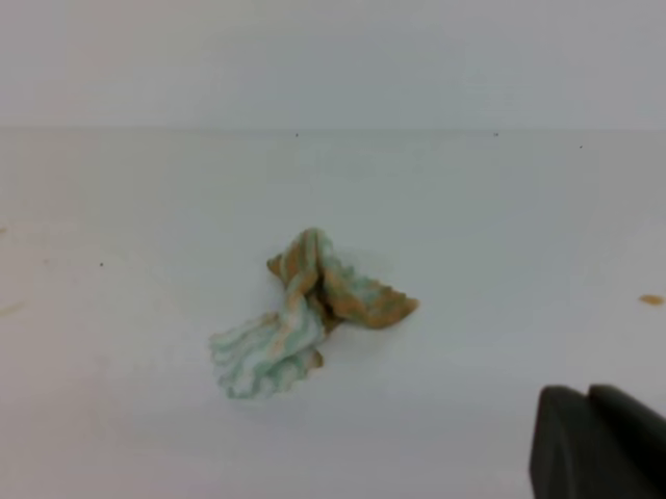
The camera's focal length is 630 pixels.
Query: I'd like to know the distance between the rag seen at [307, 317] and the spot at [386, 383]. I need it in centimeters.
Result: ~5.6 centimeters.
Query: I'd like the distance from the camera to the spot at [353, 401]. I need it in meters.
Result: ~0.332 meters.
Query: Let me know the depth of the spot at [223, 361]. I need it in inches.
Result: ~13.7 inches.
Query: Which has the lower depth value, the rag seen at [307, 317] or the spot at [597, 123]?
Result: The rag seen at [307, 317].
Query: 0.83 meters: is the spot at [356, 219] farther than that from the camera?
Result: No.
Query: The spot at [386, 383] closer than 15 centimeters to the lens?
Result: No.
